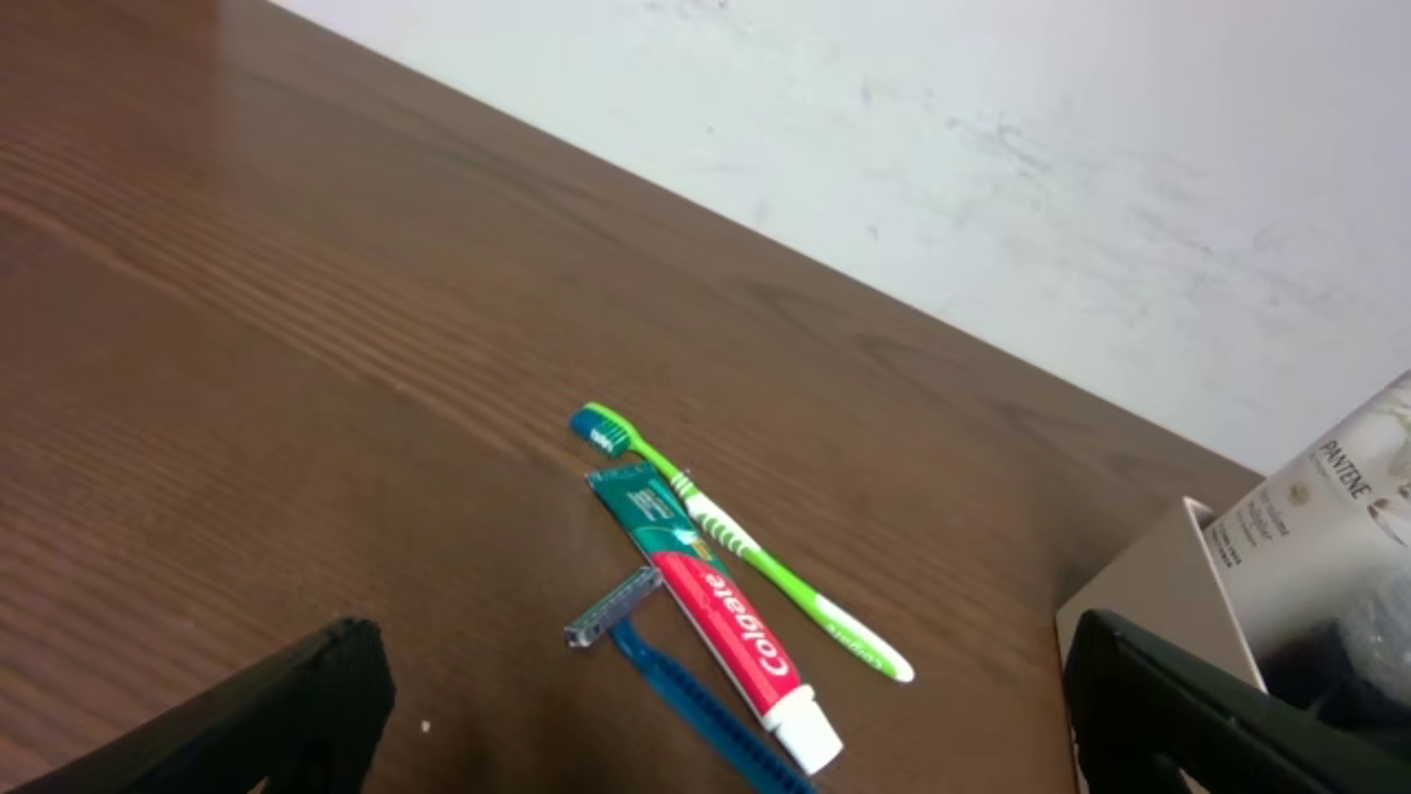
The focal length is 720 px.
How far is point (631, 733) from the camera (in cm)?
23.7
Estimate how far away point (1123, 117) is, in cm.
49.1
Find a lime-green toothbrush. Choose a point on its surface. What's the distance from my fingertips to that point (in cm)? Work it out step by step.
Where the fingertips would meet: at (703, 652), depth ≈ 9.5 cm
Lime-green toothbrush: at (600, 422), depth ≈ 33.7 cm
Forward = object depth − fingertip depth = 33.7 − 9.5 = 24.2 cm
Right of the fingertips ≈ -5.1 cm
Down from the fingertips ≈ -2.3 cm
Total distance = √(forward² + right² + down²) = √(24.2² + (-5.1)² + (-2.3)²) = 24.8 cm
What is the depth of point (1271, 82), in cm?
46.1
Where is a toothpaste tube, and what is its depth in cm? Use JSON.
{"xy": [629, 486], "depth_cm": 30.8}
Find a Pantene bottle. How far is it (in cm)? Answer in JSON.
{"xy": [1310, 539], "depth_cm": 25.2}
